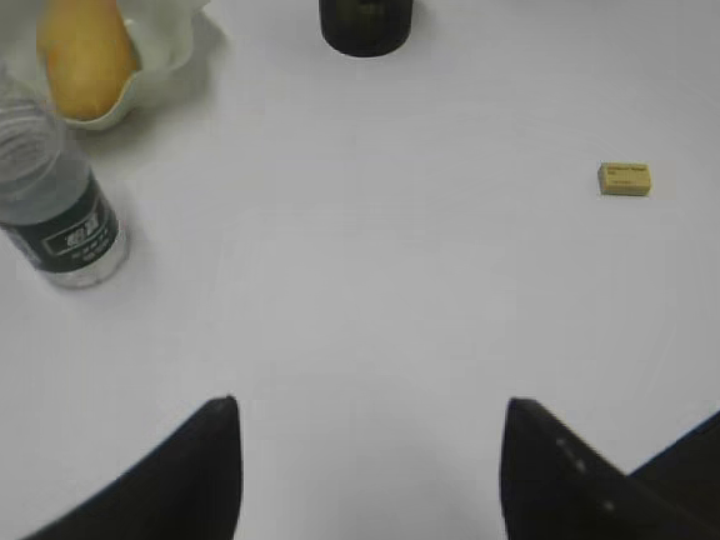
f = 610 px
How far is the yellow eraser in front of your fingers, counting only the gripper's forward direction? Round it. Write numbers in words.
Answer: thirty-three centimetres
how should the end effector move to reach the bottle located at (21,163), relative to itself
Round it. Write numbers in words.
Answer: left by seventeen centimetres / up by two centimetres / forward by twenty-one centimetres
To get my fingers lined up with the yellow eraser, which way and how far do I move sideways? Round it. Write numbers in words.
Answer: right by eighteen centimetres
